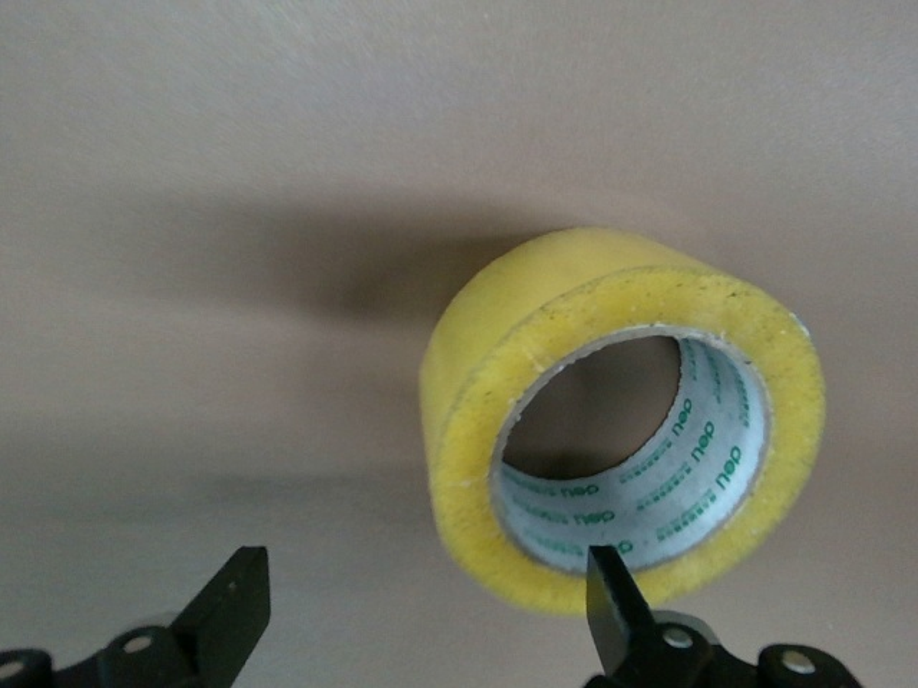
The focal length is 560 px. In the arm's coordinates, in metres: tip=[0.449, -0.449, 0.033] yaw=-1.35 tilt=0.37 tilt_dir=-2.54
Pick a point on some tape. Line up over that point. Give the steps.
Tape: pixel (627, 416)
Going straight down, the gripper lands at: (418, 476)
Error right in the image: about 0.077 m
Error up in the image: about 0.018 m
Image right, in the arm's axes = (cos(yaw), sin(yaw)) = (cos(-1.35), sin(-1.35)) = (0.219, -0.976)
Image up, in the arm's axes = (-sin(yaw), cos(yaw)) = (0.976, 0.219)
Move = error right * image right + error up * image up = 0.077 * (0.219, -0.976) + 0.018 * (0.976, 0.219) = (0.034, -0.071) m
New position = tip + move = (0.449, -0.449) + (0.034, -0.071) = (0.483, -0.520) m
Length of the move = sqrt(0.034^2 + (-0.071)^2) = 0.079 m
Lined up to begin with (within 0.02 m)? 0.079 >= 0.02, so no
